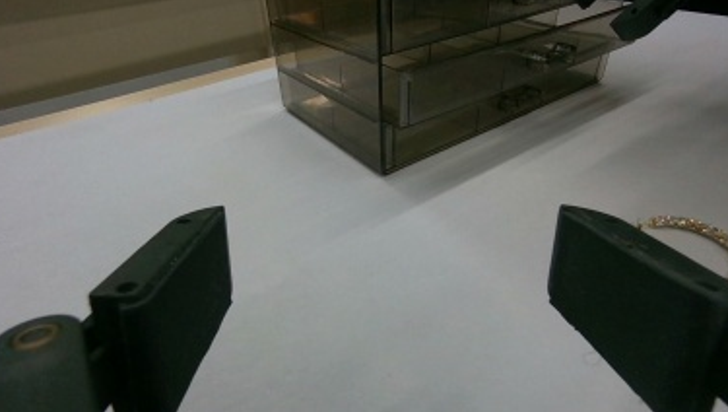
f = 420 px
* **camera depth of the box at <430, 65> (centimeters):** 23
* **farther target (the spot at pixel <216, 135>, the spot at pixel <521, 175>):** spot at pixel <216, 135>
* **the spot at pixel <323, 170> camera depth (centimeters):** 27
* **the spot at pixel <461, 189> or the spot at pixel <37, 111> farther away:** spot at pixel <37, 111>
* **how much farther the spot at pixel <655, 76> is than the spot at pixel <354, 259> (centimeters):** 17
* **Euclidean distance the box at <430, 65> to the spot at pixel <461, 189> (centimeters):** 7
